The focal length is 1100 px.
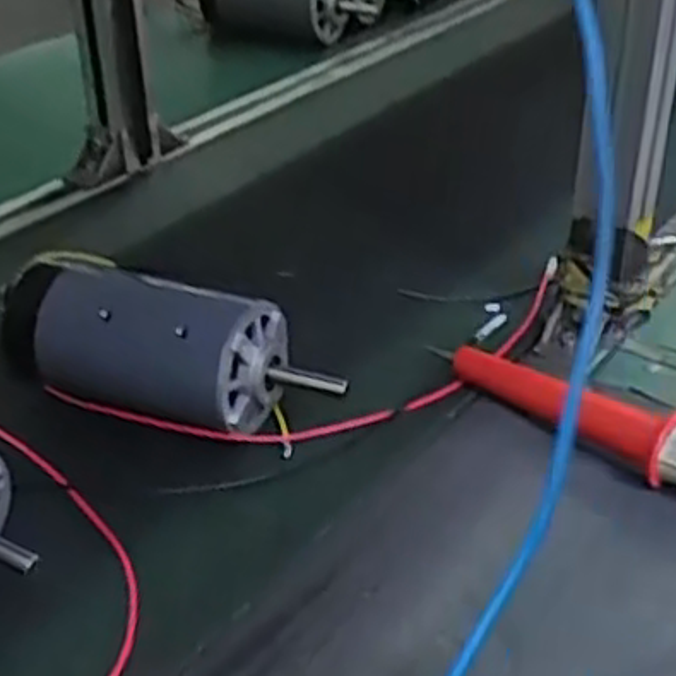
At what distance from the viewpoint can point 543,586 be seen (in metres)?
0.533

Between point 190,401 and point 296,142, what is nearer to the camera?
point 190,401

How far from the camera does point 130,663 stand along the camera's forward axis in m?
0.512

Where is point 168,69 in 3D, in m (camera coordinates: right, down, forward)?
(-0.210, -0.335, 1.397)

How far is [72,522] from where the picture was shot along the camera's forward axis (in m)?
0.586

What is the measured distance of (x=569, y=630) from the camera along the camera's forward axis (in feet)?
1.684

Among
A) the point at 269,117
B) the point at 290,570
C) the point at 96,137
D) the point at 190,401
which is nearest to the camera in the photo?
the point at 290,570

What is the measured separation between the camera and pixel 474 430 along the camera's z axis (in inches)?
25.30

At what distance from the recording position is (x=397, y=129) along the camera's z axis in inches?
45.55

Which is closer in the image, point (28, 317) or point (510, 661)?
point (510, 661)

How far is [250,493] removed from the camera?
600 millimetres

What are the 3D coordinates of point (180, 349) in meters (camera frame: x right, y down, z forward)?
(-0.088, 0.007, 0.624)

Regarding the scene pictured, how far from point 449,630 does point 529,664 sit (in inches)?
1.60

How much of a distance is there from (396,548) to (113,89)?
54.2 cm

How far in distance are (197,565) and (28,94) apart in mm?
822

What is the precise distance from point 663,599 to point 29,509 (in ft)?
1.084

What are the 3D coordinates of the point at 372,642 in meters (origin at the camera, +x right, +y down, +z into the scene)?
(0.016, 0.143, 0.512)

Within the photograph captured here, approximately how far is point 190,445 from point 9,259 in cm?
32.0

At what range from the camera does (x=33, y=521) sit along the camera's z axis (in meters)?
0.581

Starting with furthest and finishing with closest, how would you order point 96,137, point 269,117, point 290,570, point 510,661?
point 269,117 → point 96,137 → point 290,570 → point 510,661

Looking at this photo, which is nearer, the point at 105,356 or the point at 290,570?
the point at 290,570

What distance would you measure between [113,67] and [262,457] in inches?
17.43

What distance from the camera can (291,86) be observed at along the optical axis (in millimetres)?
1210
